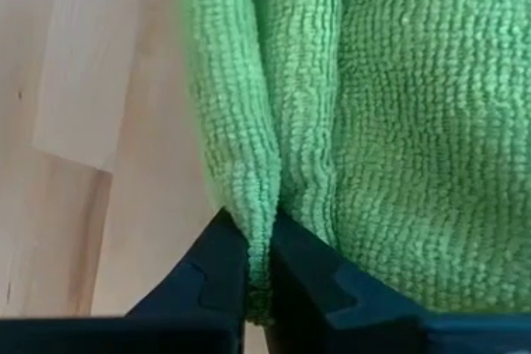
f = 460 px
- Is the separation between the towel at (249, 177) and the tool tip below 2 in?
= Yes
